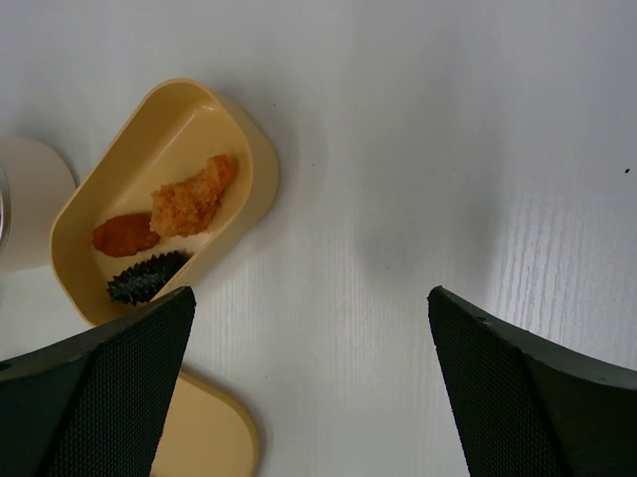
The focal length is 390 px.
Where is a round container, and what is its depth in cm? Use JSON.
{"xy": [36, 179], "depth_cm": 29.4}
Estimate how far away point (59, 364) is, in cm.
7.6
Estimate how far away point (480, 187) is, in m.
0.223
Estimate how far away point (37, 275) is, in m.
0.360
